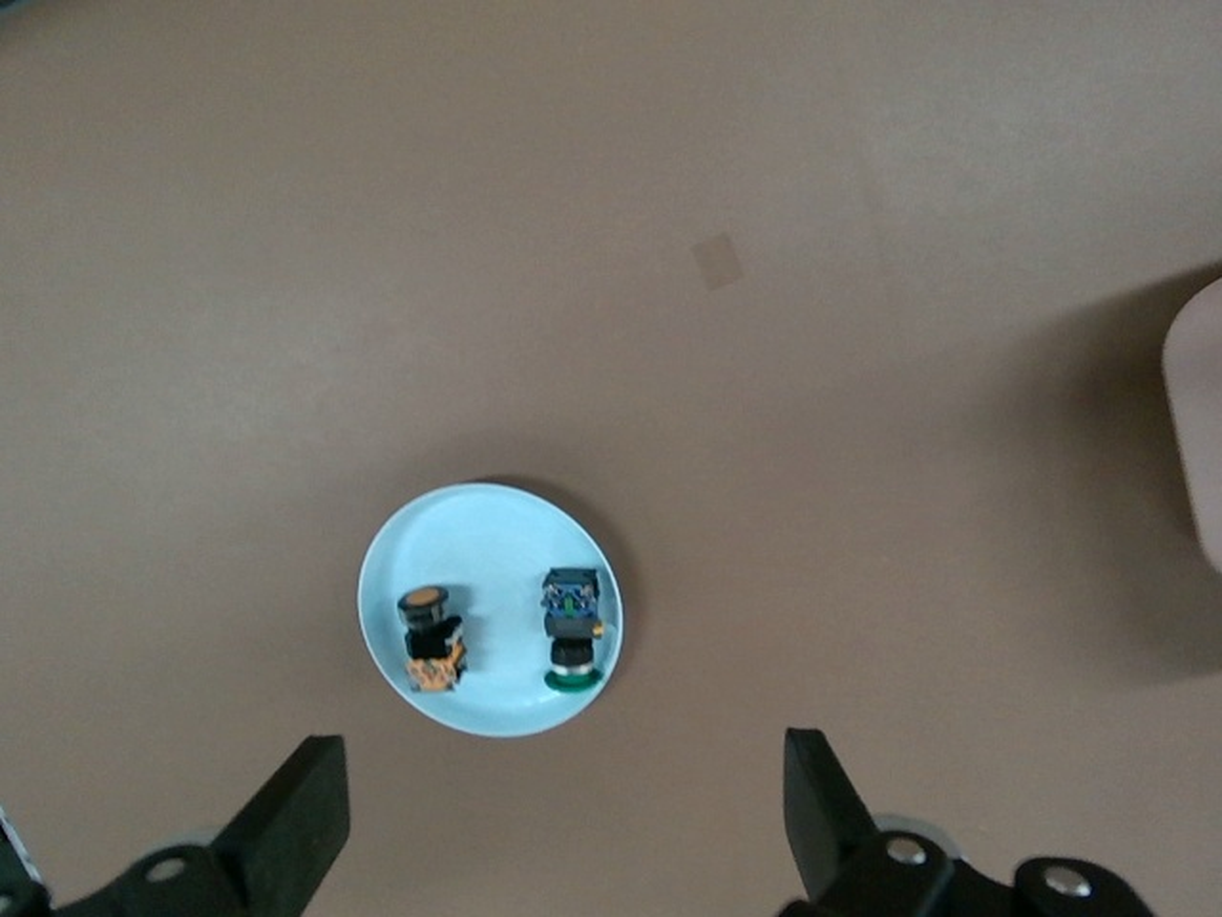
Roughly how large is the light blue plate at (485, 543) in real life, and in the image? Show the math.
True span: about 18.4 cm
Opposite edges: (359, 610), (621, 610)
Apparent span = 621 - 359 = 262 px
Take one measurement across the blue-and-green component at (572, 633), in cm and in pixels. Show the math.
True span: about 8.4 cm
Opposite edges: (568, 569), (577, 691)
Apparent span = sqrt((577 - 568)^2 + (691 - 569)^2) = 122 px
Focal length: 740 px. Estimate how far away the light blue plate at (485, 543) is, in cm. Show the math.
Depth = focal length * true span / apparent span = 740 * 18.4 / 262 = 52.0 cm
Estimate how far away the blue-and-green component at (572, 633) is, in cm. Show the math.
Depth = focal length * true span / apparent span = 740 * 8.4 / 122 = 51.0 cm
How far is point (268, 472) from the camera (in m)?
0.522
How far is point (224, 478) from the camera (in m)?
0.527
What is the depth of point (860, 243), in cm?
44.6
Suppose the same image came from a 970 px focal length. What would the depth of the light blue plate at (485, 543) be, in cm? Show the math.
Depth = focal length * true span / apparent span = 970 * 18.4 / 262 = 68.1 cm
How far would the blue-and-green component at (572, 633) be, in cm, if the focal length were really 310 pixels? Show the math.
Depth = focal length * true span / apparent span = 310 * 8.4 / 122 = 21.3 cm
